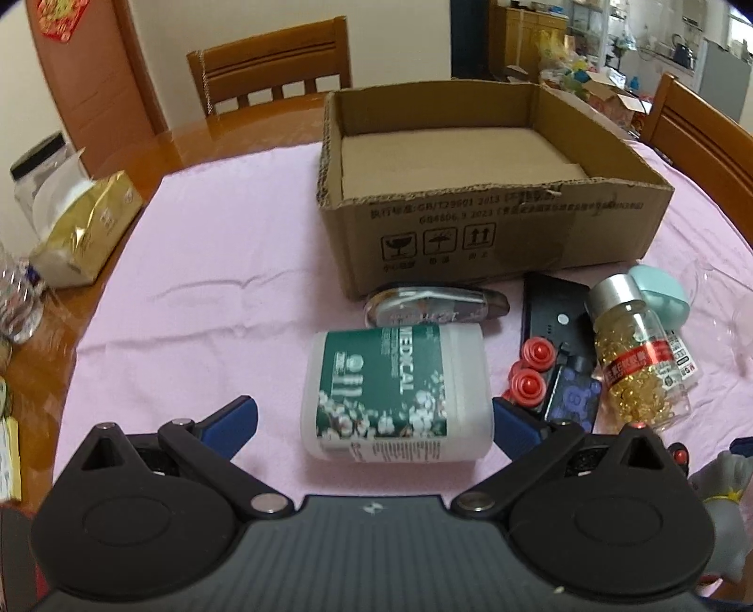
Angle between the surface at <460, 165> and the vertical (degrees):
86
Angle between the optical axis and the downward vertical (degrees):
39
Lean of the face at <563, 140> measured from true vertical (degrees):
2
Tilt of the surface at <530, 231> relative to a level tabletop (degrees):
90
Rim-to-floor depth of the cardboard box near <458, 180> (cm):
6.2
